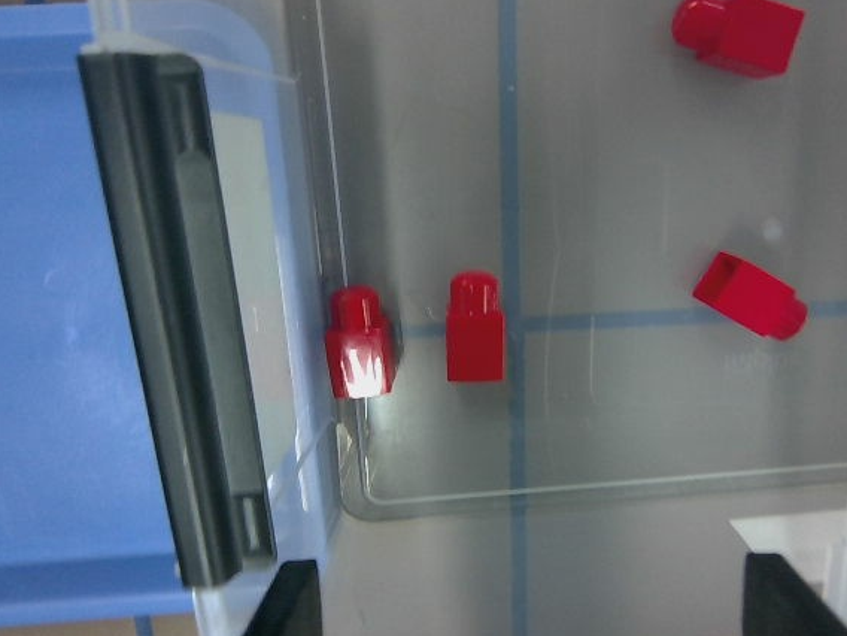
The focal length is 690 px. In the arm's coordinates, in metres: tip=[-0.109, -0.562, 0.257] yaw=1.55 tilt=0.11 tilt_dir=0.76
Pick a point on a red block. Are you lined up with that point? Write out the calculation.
Red block: at (743, 32)
Going straight down, the gripper lands at: (468, 356)
Error right in the image ≈ 0.138 m
Error up in the image ≈ 0.160 m
Image right, in the arm's axes = (cos(yaw), sin(yaw)) = (cos(1.55), sin(1.55)) = (0.021, 1.000)
Image up, in the arm's axes = (-sin(yaw), cos(yaw)) = (-1.000, 0.021)
Move = error right · image right + error up · image up = 0.138 · (0.021, 1.000) + 0.160 · (-1.000, 0.021) = (-0.157, 0.141) m
New position = tip + move = (-0.109, -0.562) + (-0.157, 0.141) = (-0.266, -0.421) m
Distance to move = √((-0.157)² + 0.141²) = 0.211 m
Lined up (within 0.02 m)? 0.211 ≥ 0.02, so no
